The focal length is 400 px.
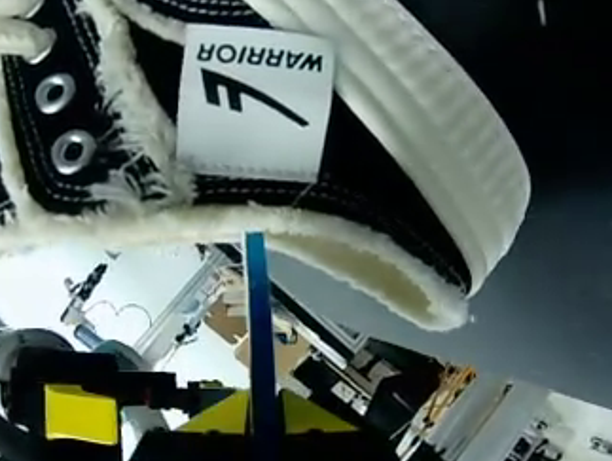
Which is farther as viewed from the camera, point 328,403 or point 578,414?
point 328,403

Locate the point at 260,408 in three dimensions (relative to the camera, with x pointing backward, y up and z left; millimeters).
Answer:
(-92, -44, 10)

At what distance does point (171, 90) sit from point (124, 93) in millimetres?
12

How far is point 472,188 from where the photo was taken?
0.103m

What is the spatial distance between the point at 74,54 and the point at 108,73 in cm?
1.4

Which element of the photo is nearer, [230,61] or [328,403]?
[230,61]

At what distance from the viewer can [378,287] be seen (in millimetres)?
148

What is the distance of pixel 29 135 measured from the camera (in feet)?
0.259

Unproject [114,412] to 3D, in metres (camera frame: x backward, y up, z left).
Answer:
(-0.151, -0.083, 0.084)

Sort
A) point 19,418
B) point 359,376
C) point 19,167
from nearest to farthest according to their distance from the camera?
1. point 19,167
2. point 19,418
3. point 359,376

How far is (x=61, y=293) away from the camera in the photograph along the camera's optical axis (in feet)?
9.650

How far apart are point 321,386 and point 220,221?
3246 millimetres

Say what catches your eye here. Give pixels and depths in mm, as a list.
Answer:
- thick white rubber sole [338,6]: 89 mm

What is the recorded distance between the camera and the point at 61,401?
14.6cm

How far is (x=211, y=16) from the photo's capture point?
8.5 centimetres

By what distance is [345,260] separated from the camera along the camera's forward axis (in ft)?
0.486

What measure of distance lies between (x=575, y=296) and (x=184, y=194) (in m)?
0.152

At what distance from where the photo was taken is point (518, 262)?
0.152 metres
